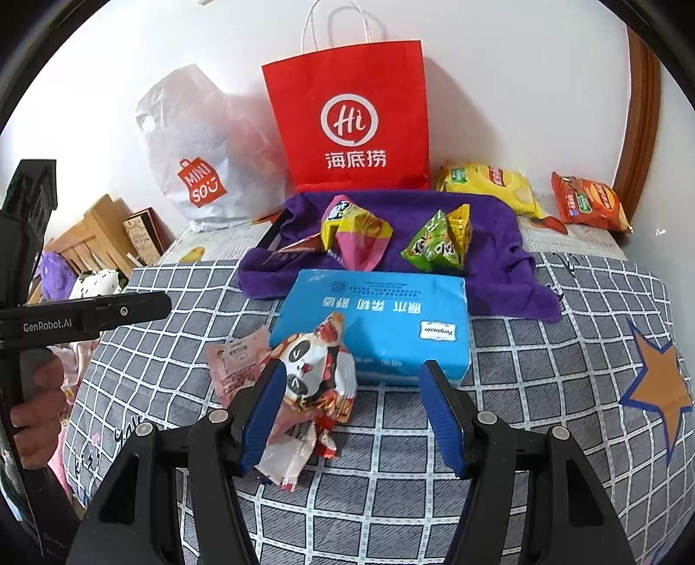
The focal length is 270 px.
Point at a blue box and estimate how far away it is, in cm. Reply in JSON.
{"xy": [404, 320], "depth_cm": 19.6}
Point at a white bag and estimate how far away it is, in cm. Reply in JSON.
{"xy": [223, 175], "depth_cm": 37.5}
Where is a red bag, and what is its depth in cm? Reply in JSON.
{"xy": [351, 108], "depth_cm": 31.0}
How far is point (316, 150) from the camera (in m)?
0.372
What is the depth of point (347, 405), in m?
0.165
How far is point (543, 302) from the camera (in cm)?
23.0
